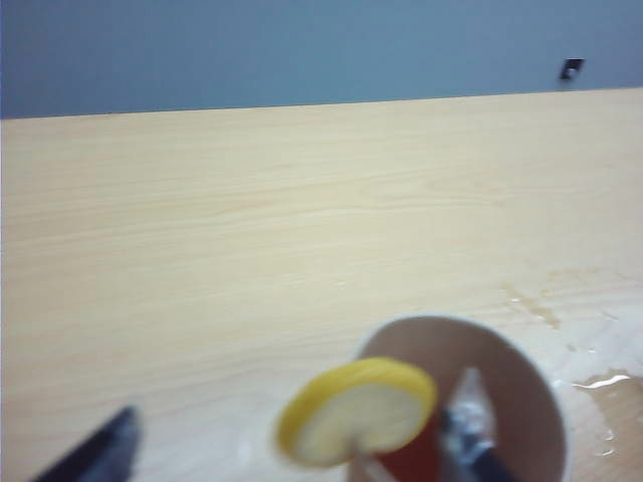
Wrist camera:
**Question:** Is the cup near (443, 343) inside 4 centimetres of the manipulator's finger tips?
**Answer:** No

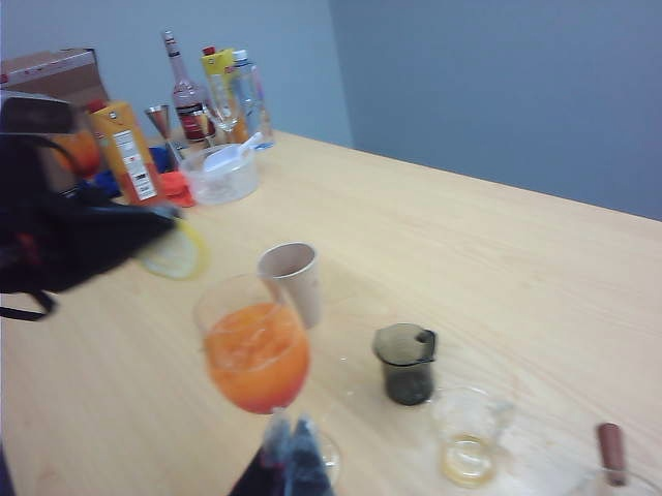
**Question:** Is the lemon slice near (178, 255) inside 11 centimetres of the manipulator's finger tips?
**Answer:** No

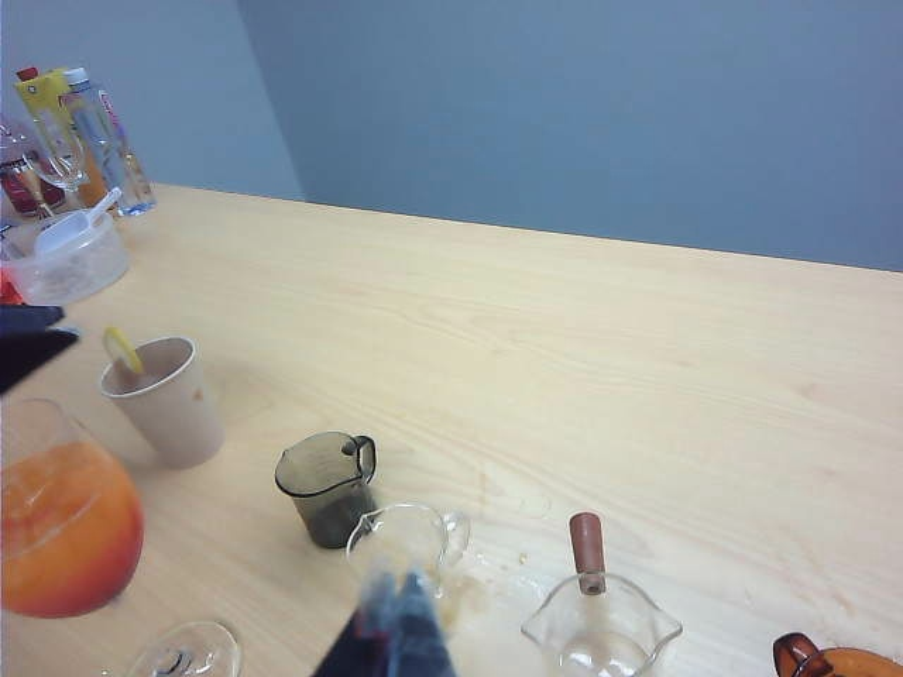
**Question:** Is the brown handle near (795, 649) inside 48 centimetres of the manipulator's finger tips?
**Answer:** Yes

